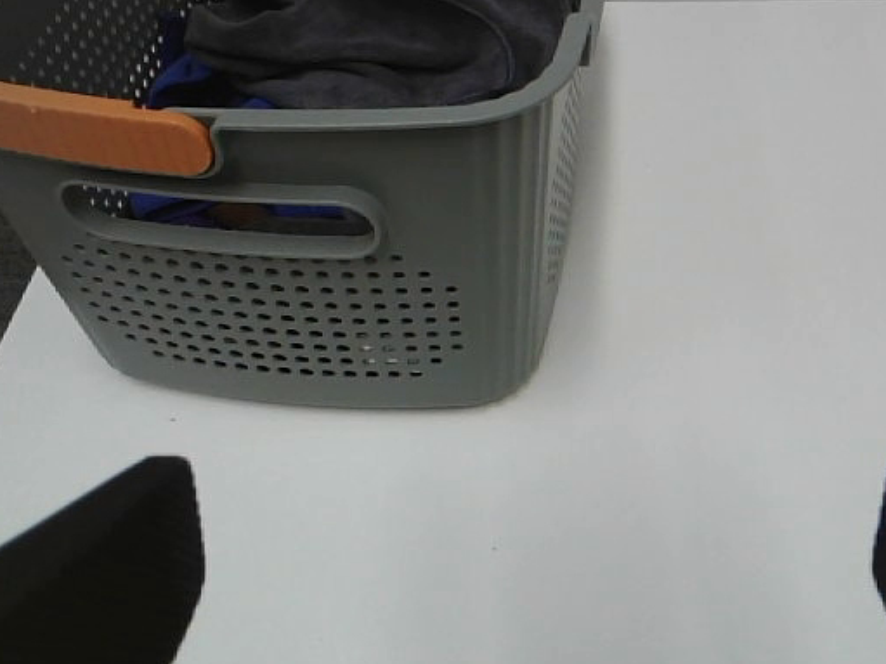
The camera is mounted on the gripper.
<question>Can you tell me how I should move the hand, sideways, vertically and forward or back, to get to the blue cloth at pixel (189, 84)?</question>
<answer>Left 0.194 m, up 0.008 m and forward 0.400 m</answer>
<question>need to line up on the orange handle, how much each way</question>
<answer>Left 0.144 m and up 0.021 m</answer>
<question>alignment move for the towel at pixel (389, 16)?</question>
<answer>Left 0.079 m and up 0.045 m</answer>
